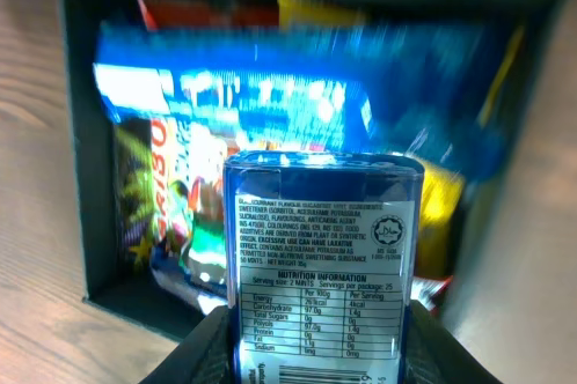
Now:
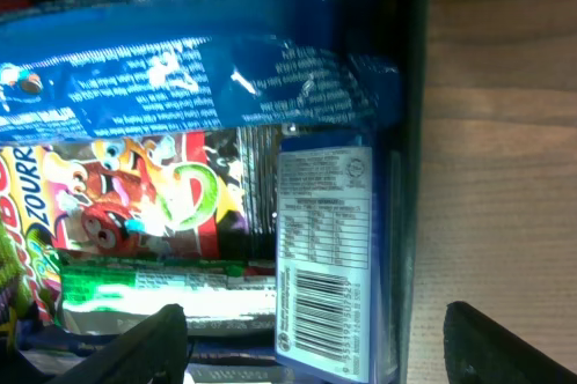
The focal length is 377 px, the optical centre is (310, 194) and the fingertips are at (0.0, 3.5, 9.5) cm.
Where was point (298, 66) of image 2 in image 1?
[418, 119]
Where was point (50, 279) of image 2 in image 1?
[178, 224]
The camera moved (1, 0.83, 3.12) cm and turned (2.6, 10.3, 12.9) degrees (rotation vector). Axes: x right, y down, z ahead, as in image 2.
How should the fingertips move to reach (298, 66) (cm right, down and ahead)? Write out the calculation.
Match in image 1: (418, 119)
Lens distortion: small
With the camera's turn undone = (418, 119) rotated by (-2.6, -10.3, -12.9) degrees = (331, 125)
Parallax in y = 125 - 66 = 59 px
Pixels from centre = 125 - 194 = -69 px
Depth = (focal length · move down - pixels from centre · move ahead) / parallax = (377 · 0.83 - (-69) · 3.12) / 59 = (312.91 - (-215.28)) / 59 = 528.19 / 59 = 9.0 cm
Right of the camera = (x - centre x) · depth / focal length = (298 - 310) · 9.0 / 377 = -0.3 cm
Down from the camera = (y - centre y) · depth / focal length = (66 - 194) · 9.0 / 377 = -3.1 cm
Offset = (right, down, depth) - fingertips = (-0.3, -3.1, 9.0) - (0.0, 3.5, 9.5) = (-0.3, -6.6, -0.5) cm
Would closing now pinch that exact spot? no
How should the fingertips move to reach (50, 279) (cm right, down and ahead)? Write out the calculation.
Match in image 1: (178, 224)
Lens distortion: small
With the camera's turn undone = (178, 224) rotated by (-2.6, -10.3, -12.9) degrees = (109, 284)
Parallax in x = 109 - 50 = 59 px
Pixels from centre = 109 - 310 = -201 px
Depth = (focal length · move right - pixels from centre · move ahead) / parallax = (377 · 1 - (-201) · 3.12) / 59 = (377 - (-627.12)) / 59 = 1004.12 / 59 = 17.0 cm
Right of the camera = (x - centre x) · depth / focal length = (50 - 310) · 17.0 / 377 = -11.7 cm
Down from the camera = (y - centre y) · depth / focal length = (279 - 194) · 17.0 / 377 = 3.8 cm
Offset = (right, down, depth) - fingertips = (-11.7, 3.8, 17.0) - (0.0, 3.5, 9.5) = (-11.7, 0.3, 7.5) cm
Would closing now pinch that exact spot? no
